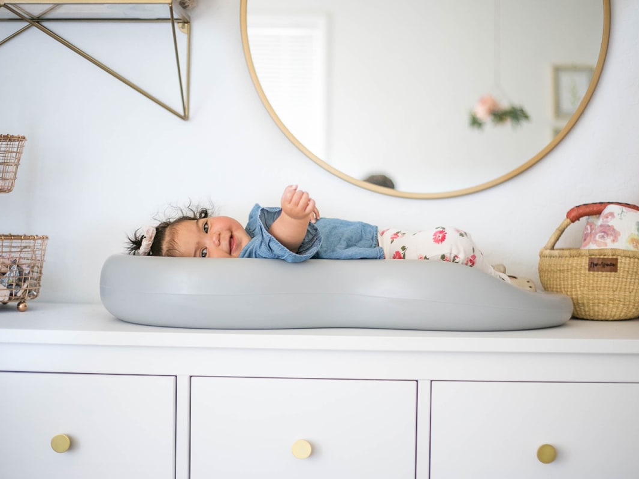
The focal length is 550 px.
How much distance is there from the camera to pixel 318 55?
164cm

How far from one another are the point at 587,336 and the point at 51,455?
1.12 meters

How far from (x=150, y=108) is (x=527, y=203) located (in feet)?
3.87

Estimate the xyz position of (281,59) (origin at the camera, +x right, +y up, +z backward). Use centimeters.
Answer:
(-11, 53, -163)

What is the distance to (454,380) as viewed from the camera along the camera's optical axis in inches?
43.5

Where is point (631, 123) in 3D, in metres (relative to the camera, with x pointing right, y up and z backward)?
(0.93, 0.35, -1.64)

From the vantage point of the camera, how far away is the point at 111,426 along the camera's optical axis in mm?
1124

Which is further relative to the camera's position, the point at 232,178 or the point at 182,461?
the point at 232,178

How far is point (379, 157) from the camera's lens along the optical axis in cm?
164

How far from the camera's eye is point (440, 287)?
1.15m

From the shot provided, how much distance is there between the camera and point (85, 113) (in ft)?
5.56

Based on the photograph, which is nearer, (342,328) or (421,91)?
(342,328)

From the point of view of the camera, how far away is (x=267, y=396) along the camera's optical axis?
1108 millimetres

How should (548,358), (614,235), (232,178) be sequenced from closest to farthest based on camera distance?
(548,358) → (614,235) → (232,178)

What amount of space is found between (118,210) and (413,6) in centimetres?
107

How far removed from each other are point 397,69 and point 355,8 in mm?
217

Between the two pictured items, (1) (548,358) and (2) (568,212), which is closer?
(1) (548,358)

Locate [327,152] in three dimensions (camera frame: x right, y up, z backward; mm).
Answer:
(25, 257, -1643)

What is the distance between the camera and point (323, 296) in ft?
3.79

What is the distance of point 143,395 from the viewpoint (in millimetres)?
1119

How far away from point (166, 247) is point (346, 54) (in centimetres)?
77

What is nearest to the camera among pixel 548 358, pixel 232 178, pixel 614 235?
pixel 548 358

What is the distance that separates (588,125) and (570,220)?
34 centimetres
